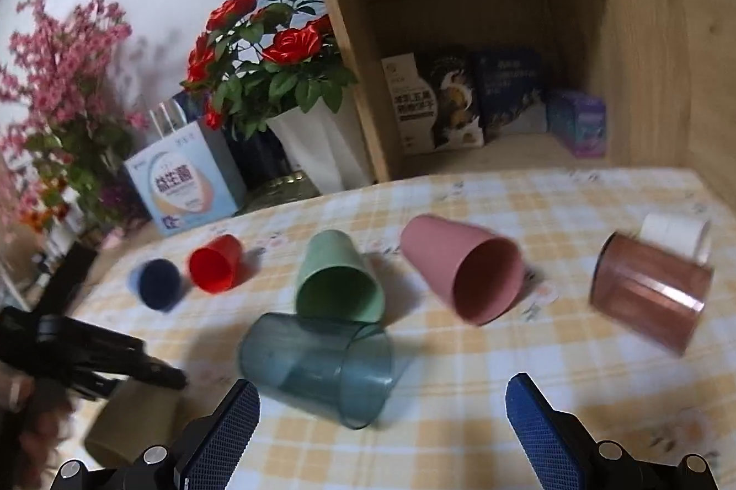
A speaker who always confuses left and right asks for 'the right one' of the beige cup at pixel column 138, row 414 and the green cup at pixel column 337, row 285 in this picture. Which do they actually want, the beige cup at pixel column 138, row 414 or the green cup at pixel column 337, row 285?
the beige cup
After turning the image 90 degrees counterclockwise, is the green cup at pixel column 337, row 285 above or below the pink cup at pixel column 478, row 263?
below
Turned a quarter turn counterclockwise, would the pink cup at pixel column 478, row 263 sit above the beige cup at pixel column 138, row 414 in the picture?
yes
Turn the image a quarter turn anticlockwise: which of the beige cup at pixel column 138, row 414 or the pink cup at pixel column 478, row 263 is then nearer the right-hand edge?
the beige cup
